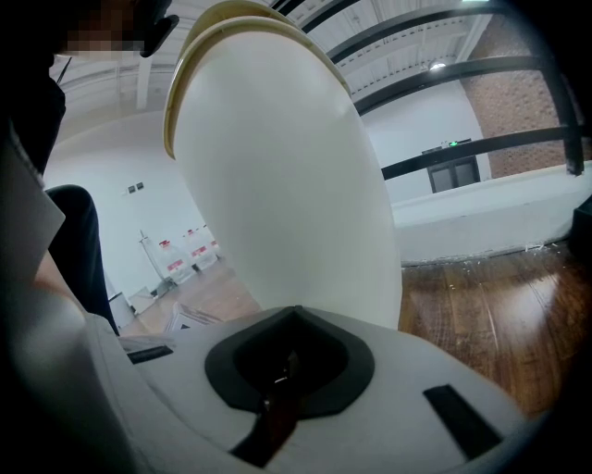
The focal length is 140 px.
The z-distance from the camera to the surface at column 180, row 270 is 149 cm.
The z-distance from the camera to the surface at column 199, row 273 is 152 cm.
The z-distance from the camera to the surface at column 328, row 245 is 10 cm.
The z-distance from the camera to the surface at column 178, row 295 is 99 cm.
The z-distance from the camera to the surface at column 228, row 285 is 75 cm.
The z-distance from the camera to the surface at column 191, row 230 is 175 cm.
